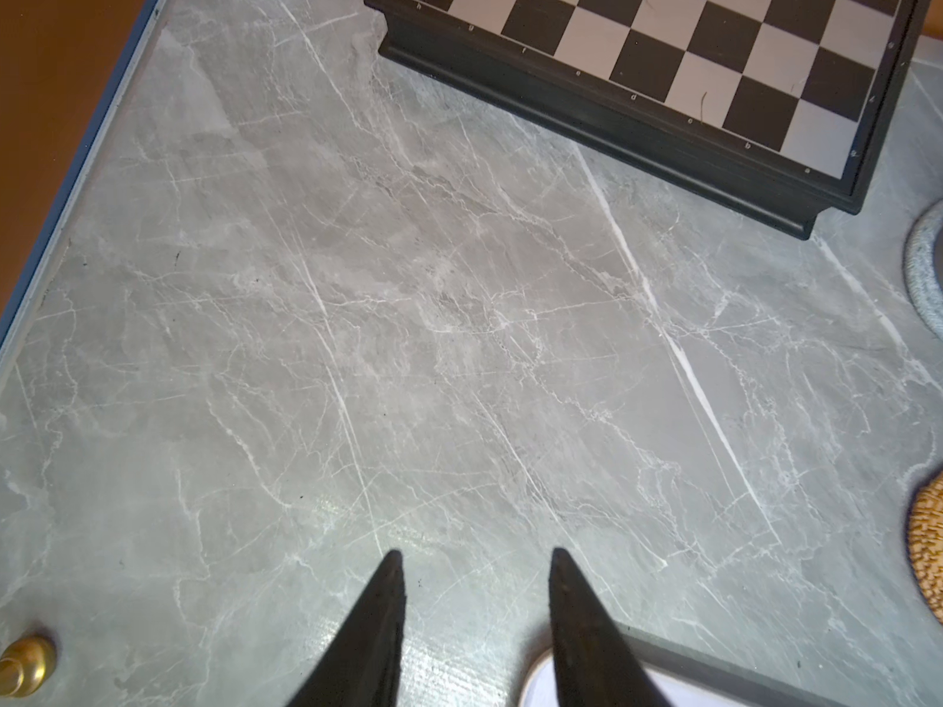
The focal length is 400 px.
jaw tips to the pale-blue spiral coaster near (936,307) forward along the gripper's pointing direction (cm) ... 16.7
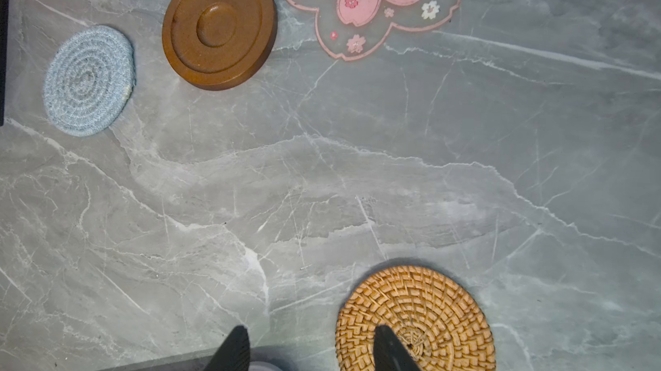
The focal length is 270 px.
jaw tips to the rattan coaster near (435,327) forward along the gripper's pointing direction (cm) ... 7.0
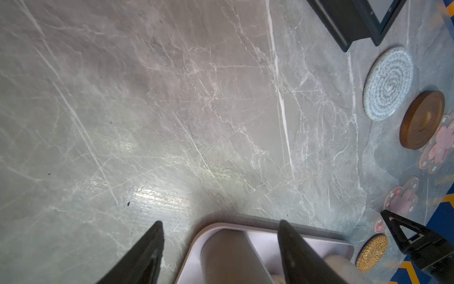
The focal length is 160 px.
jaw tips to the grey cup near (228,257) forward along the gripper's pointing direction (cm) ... 4.9
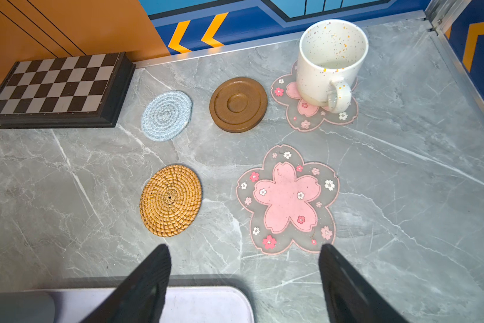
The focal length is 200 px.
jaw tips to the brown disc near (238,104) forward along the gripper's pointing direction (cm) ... 30.0
